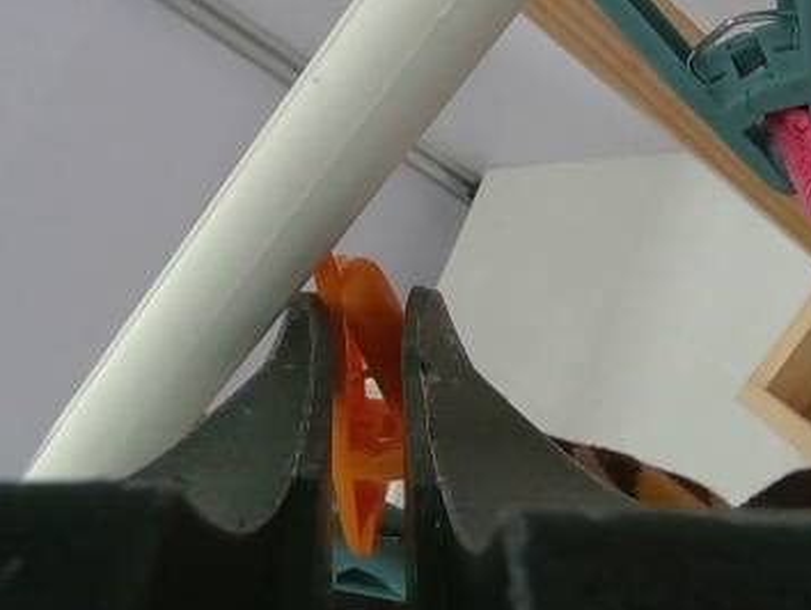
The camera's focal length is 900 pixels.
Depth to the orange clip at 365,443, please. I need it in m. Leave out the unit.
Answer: 0.129
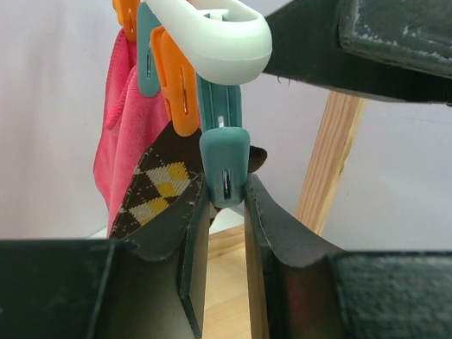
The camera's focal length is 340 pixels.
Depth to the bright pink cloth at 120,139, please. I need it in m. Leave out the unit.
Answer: 0.239
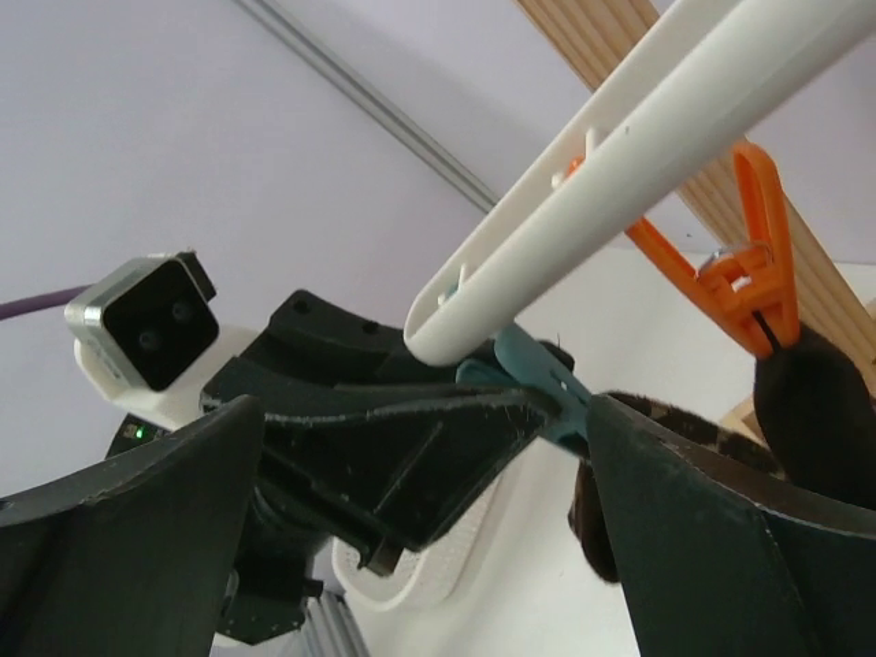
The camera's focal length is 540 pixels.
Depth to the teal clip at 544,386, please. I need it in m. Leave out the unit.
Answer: 0.160
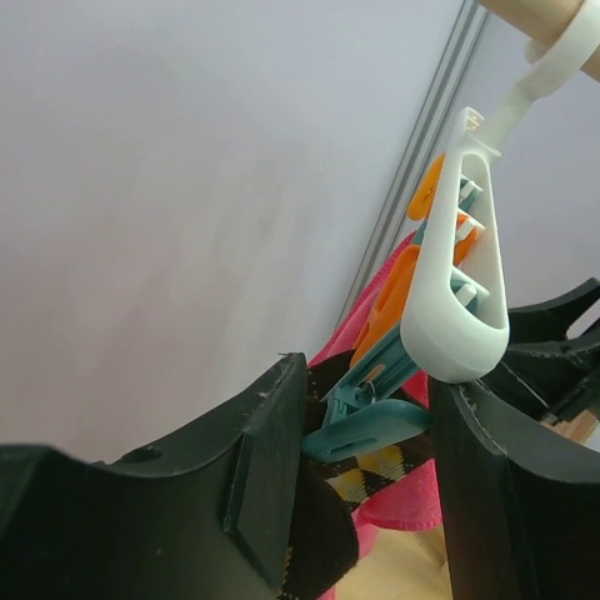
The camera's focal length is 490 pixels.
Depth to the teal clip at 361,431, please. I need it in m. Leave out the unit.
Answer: 0.134
